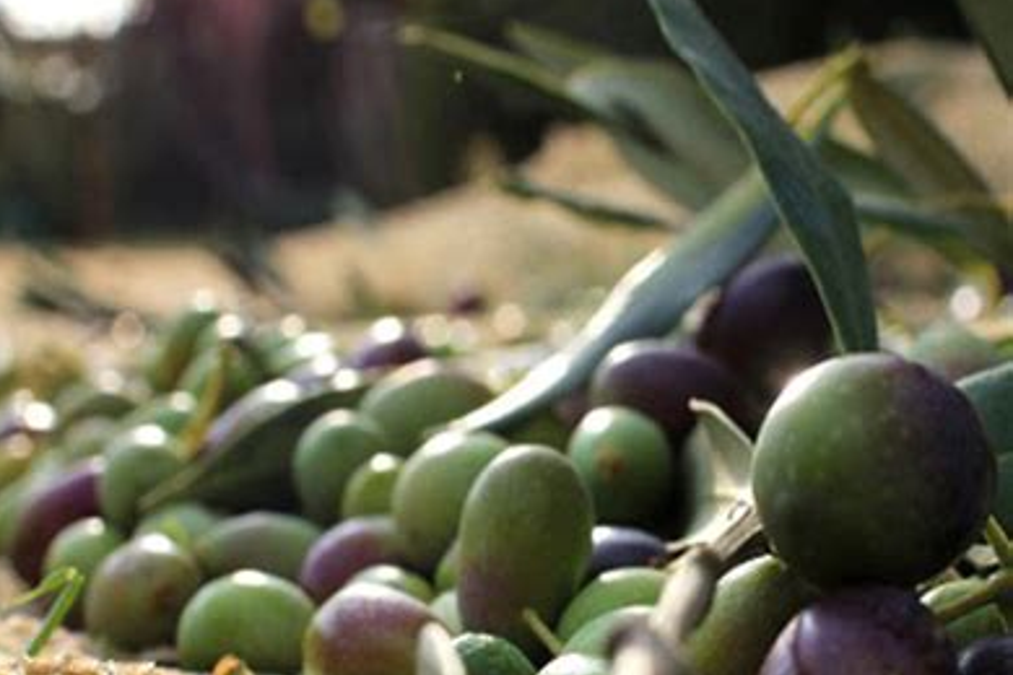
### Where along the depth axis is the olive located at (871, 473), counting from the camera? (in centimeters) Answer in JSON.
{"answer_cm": 20.1}

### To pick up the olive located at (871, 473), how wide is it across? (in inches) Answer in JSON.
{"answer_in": 0.7}

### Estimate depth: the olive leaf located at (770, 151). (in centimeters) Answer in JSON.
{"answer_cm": 24.7}

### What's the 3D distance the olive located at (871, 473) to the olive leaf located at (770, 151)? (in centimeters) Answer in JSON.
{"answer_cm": 5.5}

